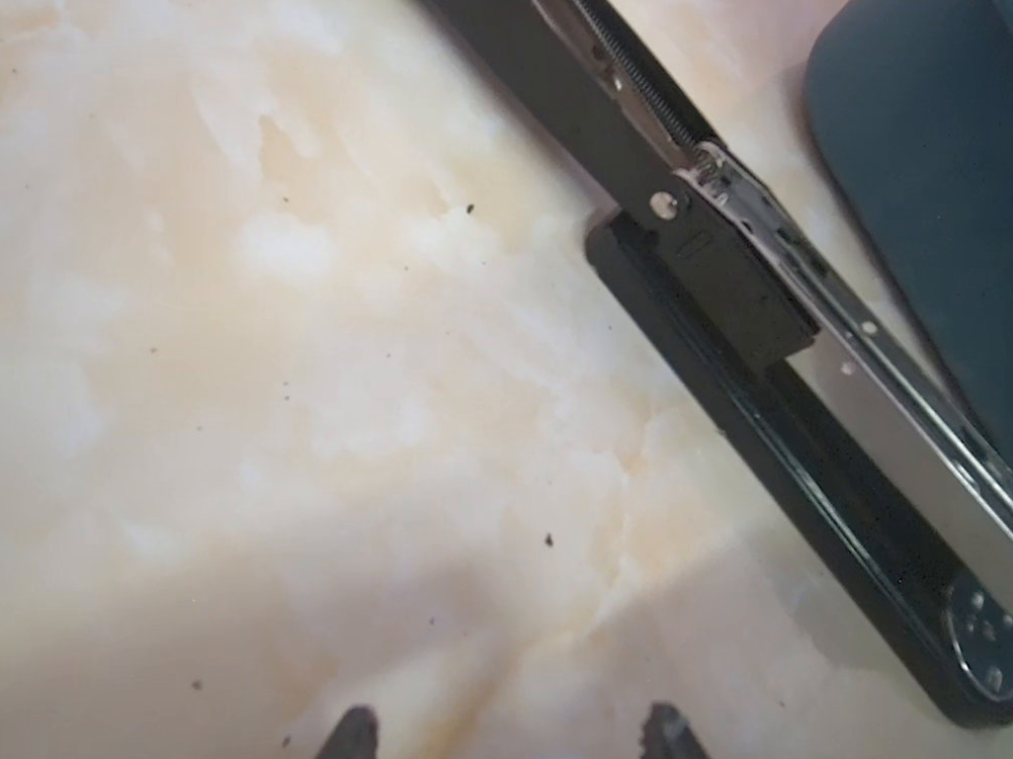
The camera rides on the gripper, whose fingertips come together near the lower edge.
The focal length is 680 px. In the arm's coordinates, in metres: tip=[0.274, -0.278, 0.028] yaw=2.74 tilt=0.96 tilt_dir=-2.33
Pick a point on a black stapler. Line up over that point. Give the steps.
Black stapler: at (737, 288)
Spot straight below the gripper: (437, 736)
Offset right in the image ≈ 0.057 m
Offset up in the image ≈ 0.081 m
Image right, in the arm's axes = (cos(yaw), sin(yaw)) = (cos(2.74), sin(2.74)) = (-0.920, 0.391)
Image up, in the arm's axes = (-sin(yaw), cos(yaw)) = (-0.391, -0.920)
Move = offset right × image right + offset up × image up = 0.057 × (-0.920, 0.391) + 0.081 × (-0.391, -0.920) = (-0.084, -0.052) m
New position = tip + move = (0.274, -0.278) + (-0.084, -0.052) = (0.190, -0.330) m
Length of the move = √((-0.084)² + (-0.052)²) = 0.099 m
Lined up before moving (within 0.02 m)? 0.099 ≥ 0.02, so no
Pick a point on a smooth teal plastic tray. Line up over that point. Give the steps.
Smooth teal plastic tray: at (959, 172)
Spot straight below the gripper: (437, 736)
Offset right in the image ≈ 0.130 m
Offset up in the image ≈ 0.124 m
Image right, in the arm's axes = (cos(yaw), sin(yaw)) = (cos(2.74), sin(2.74)) = (-0.920, 0.391)
Image up, in the arm's axes = (-sin(yaw), cos(yaw)) = (-0.391, -0.920)
Move = offset right × image right + offset up × image up = 0.130 × (-0.920, 0.391) + 0.124 × (-0.391, -0.920) = (-0.168, -0.063) m
New position = tip + move = (0.274, -0.278) + (-0.168, -0.063) = (0.106, -0.341) m
Length of the move = √((-0.168)² + (-0.063)²) = 0.179 m
Lined up before moving (within 0.02 m)? 0.179 ≥ 0.02, so no
